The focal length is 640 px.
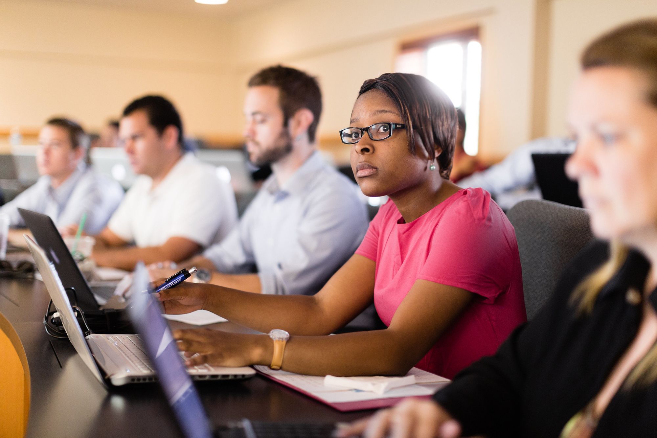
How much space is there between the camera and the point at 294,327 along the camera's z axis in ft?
4.41

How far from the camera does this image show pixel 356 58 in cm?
694

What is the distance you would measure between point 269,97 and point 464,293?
129cm

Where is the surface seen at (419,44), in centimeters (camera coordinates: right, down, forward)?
(86, -165, 605)

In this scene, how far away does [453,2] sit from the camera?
5598mm

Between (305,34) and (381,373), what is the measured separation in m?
6.98

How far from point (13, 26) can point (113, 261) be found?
461 cm

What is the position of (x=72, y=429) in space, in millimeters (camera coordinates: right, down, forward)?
(-314, 258, 786)

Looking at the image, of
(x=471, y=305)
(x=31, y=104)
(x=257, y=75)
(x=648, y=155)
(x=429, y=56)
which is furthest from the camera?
(x=31, y=104)

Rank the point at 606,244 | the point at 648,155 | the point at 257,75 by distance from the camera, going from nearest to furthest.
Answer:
the point at 648,155
the point at 606,244
the point at 257,75

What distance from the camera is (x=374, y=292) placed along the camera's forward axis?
4.57ft

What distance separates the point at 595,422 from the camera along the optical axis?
2.35 ft

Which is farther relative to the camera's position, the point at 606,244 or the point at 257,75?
the point at 257,75

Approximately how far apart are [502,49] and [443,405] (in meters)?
4.91

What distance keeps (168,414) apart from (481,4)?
5.25 m

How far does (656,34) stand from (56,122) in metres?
3.21

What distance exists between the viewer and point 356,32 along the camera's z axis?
6.78 metres

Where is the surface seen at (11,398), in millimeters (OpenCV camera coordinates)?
(-646, 365, 1305)

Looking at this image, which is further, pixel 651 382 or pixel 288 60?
pixel 288 60

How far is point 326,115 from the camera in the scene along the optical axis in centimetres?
748

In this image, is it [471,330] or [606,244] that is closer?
[606,244]

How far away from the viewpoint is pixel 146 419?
81 centimetres

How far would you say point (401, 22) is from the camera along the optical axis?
620cm
